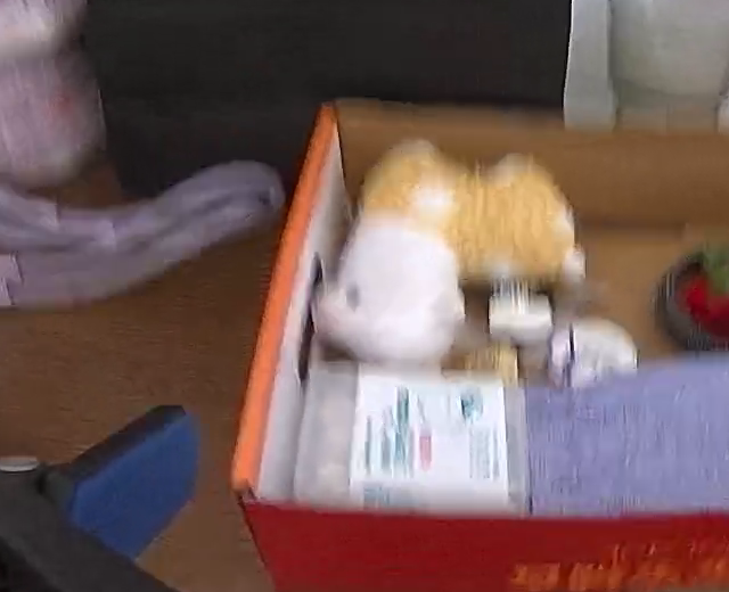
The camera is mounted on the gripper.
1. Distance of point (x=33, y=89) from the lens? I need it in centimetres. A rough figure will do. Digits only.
48
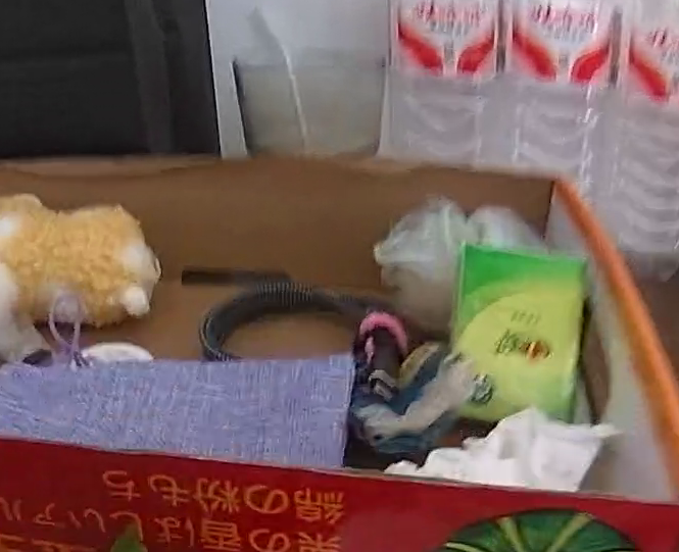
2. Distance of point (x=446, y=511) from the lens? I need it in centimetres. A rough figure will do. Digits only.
16
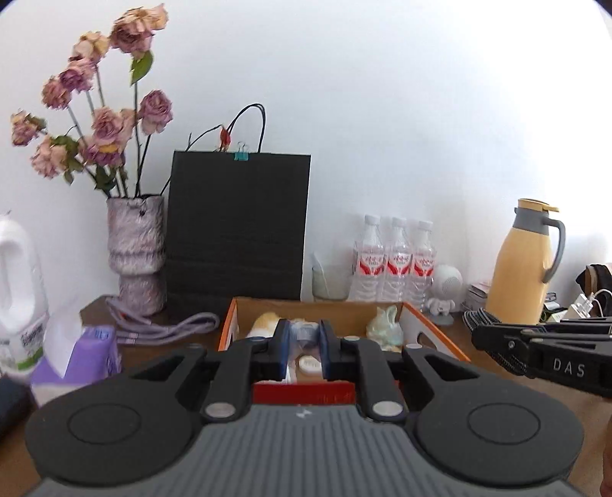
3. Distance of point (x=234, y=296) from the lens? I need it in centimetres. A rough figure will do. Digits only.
50
